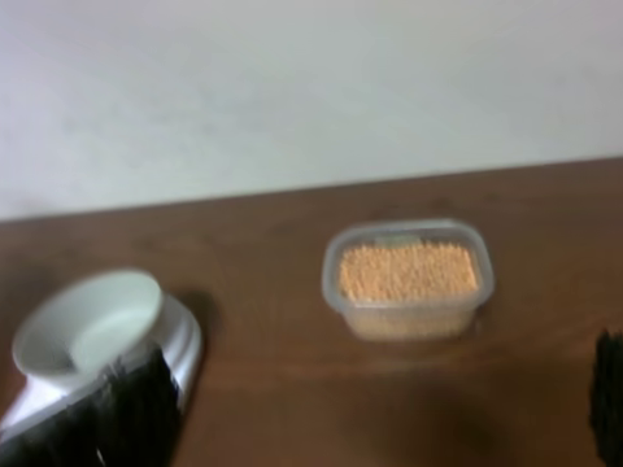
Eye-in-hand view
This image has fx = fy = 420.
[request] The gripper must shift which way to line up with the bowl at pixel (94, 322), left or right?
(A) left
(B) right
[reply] (A)
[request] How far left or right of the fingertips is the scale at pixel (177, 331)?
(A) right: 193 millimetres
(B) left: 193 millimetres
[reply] (B)
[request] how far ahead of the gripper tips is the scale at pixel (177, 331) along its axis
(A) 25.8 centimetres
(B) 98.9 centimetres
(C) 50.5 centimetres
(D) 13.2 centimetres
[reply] (A)
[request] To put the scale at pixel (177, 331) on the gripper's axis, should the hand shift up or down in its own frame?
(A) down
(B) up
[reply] (A)
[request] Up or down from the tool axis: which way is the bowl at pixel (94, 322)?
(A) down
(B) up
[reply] (A)
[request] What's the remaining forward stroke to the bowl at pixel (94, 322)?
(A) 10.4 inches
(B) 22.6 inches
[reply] (A)
